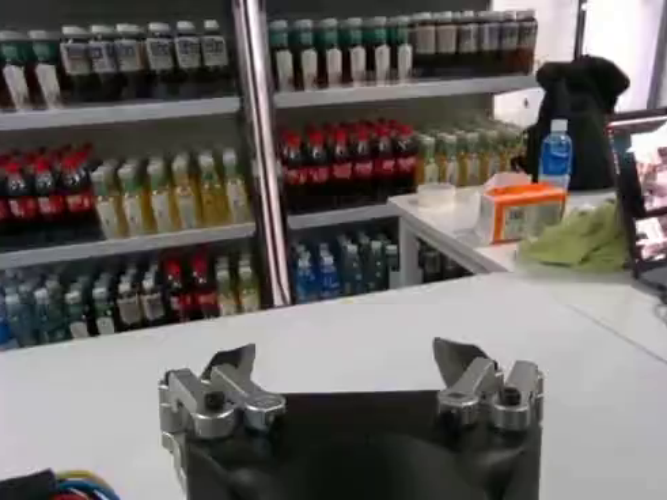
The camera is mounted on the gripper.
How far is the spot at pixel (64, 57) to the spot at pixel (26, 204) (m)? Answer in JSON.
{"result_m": 0.40}
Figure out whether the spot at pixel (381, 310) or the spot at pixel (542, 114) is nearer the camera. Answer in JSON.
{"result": "spot at pixel (381, 310)"}
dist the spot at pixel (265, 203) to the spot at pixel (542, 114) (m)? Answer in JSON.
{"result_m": 0.81}
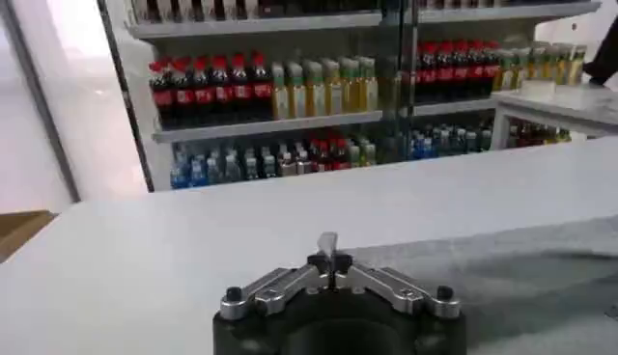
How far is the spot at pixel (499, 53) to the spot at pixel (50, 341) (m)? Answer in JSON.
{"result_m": 1.65}
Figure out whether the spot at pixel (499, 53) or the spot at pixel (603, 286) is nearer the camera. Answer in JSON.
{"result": "spot at pixel (603, 286)"}
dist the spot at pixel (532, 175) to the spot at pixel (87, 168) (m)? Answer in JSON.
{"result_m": 2.04}
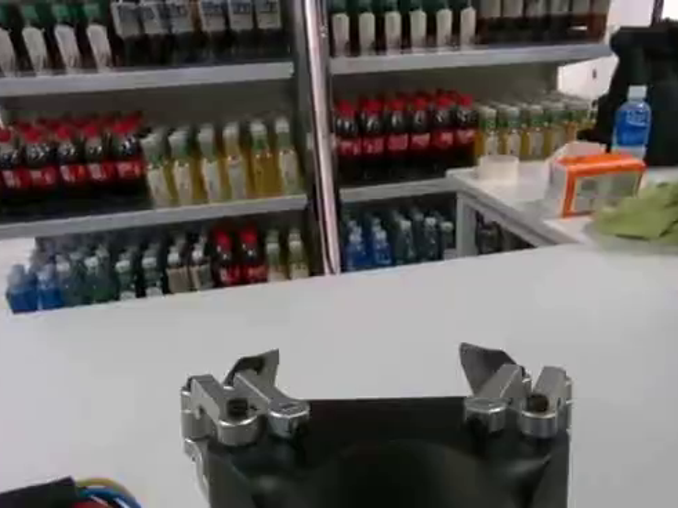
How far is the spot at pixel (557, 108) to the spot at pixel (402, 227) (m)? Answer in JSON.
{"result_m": 0.61}
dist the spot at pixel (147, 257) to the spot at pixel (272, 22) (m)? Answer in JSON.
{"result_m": 0.76}
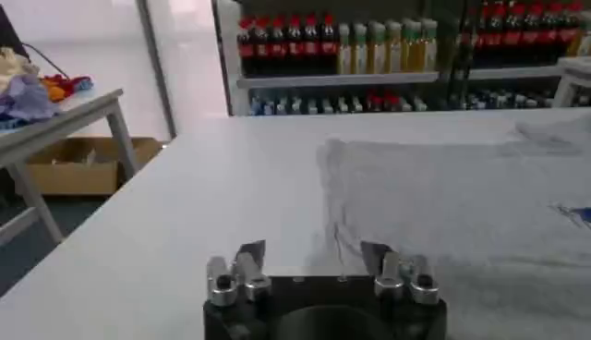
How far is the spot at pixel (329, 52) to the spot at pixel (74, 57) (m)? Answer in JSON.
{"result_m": 1.76}
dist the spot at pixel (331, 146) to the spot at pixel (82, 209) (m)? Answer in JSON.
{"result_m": 1.85}
